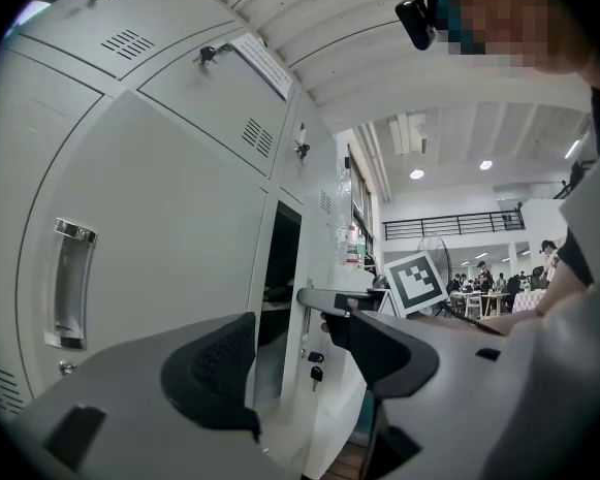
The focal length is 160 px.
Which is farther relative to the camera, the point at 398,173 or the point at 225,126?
the point at 398,173

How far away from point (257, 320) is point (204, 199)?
20.8 centimetres

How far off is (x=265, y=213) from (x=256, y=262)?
3.59 inches

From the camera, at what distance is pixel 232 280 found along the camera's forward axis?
0.705ft

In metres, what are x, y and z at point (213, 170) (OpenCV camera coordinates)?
(-0.125, -0.099, 0.197)

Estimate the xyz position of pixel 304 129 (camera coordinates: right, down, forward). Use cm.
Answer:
(1.3, -34.0, 41.9)

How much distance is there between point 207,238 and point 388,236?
6.486 meters

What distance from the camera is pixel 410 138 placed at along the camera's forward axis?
353.8 centimetres

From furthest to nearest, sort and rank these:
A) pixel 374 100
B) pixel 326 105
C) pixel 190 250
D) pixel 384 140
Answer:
pixel 384 140 → pixel 326 105 → pixel 374 100 → pixel 190 250

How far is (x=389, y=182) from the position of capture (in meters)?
5.305

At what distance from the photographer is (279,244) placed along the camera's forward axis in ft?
1.059

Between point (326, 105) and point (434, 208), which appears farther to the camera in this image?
point (434, 208)

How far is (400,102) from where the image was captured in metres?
0.912

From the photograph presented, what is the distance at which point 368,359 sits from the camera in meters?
0.068

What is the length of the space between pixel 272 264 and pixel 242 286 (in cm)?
9.3

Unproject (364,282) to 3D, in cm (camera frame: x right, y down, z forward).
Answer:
(27.2, 18.2, 62.9)

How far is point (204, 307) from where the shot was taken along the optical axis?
17.5 centimetres

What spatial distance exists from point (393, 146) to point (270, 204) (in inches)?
216.08

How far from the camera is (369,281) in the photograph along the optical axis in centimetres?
71.6

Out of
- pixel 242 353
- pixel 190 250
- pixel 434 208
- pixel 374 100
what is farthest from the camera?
pixel 434 208

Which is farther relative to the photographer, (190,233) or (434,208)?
(434,208)

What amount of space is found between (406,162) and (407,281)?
239.22 inches

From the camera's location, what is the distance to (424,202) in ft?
16.292
